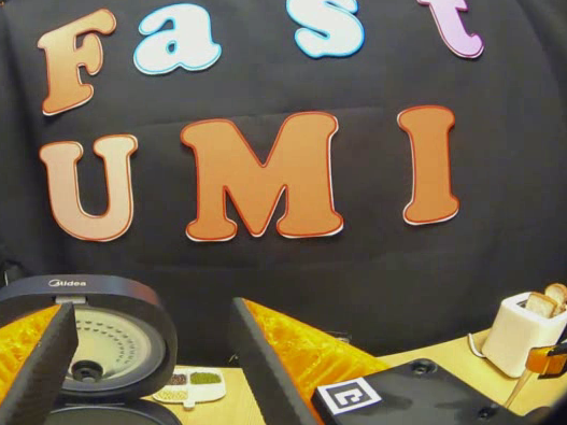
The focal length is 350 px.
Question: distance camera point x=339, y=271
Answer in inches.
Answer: 31.1 in

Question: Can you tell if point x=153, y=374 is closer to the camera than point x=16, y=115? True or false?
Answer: True

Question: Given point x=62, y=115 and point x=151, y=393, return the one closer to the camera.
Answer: Point x=151, y=393

